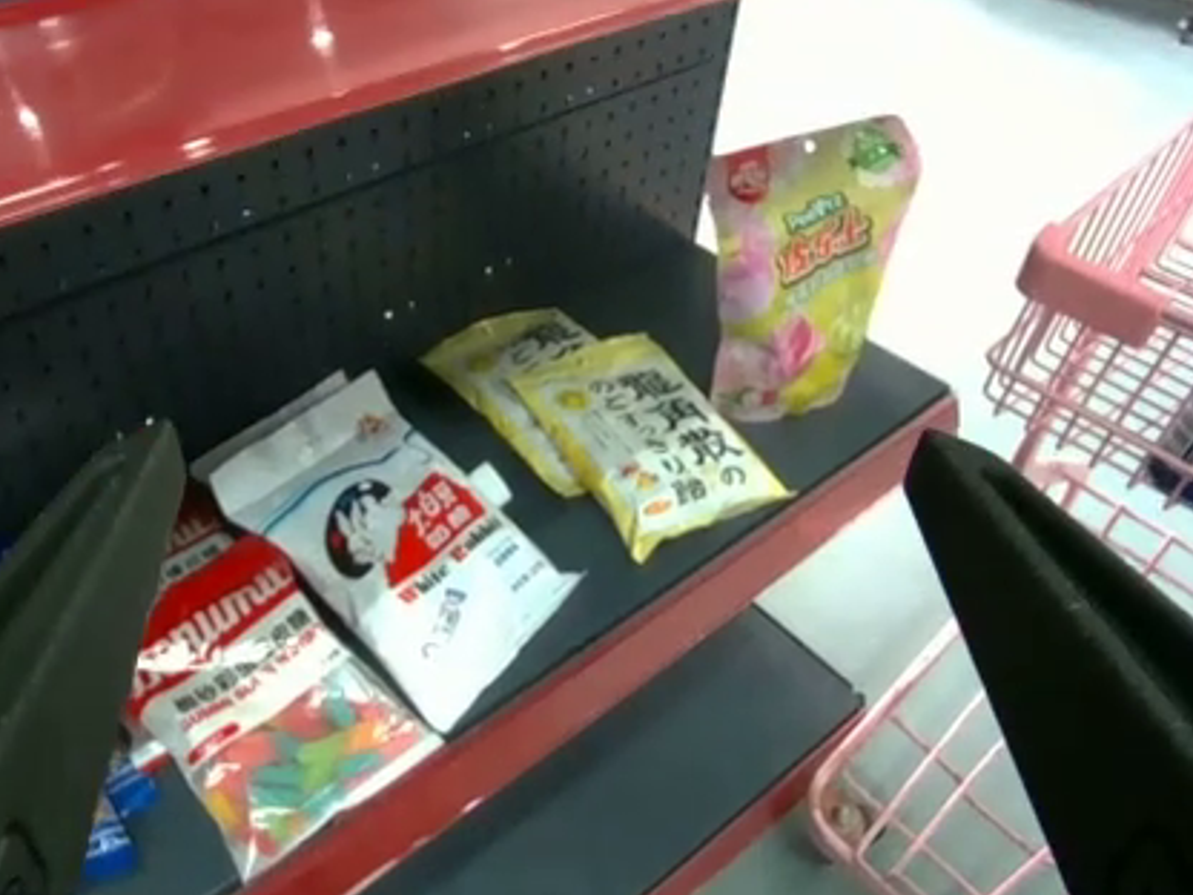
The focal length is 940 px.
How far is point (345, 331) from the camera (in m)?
0.692
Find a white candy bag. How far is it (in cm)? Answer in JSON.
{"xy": [434, 575], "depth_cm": 56.5}
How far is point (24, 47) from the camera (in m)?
0.192
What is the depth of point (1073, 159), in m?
2.207
